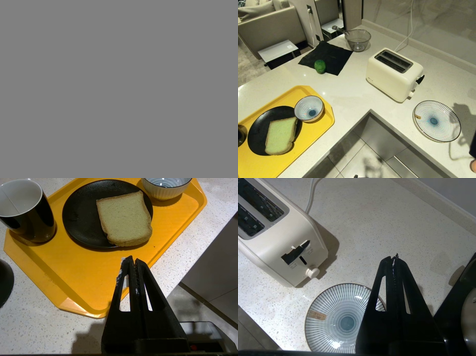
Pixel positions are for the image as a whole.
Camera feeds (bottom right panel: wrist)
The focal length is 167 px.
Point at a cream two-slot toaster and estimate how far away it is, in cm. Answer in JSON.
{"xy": [266, 230], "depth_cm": 28.1}
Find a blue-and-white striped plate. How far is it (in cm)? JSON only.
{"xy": [334, 319], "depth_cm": 38.9}
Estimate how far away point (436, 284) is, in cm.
45.5
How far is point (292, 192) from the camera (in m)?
0.523
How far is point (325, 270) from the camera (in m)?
0.440
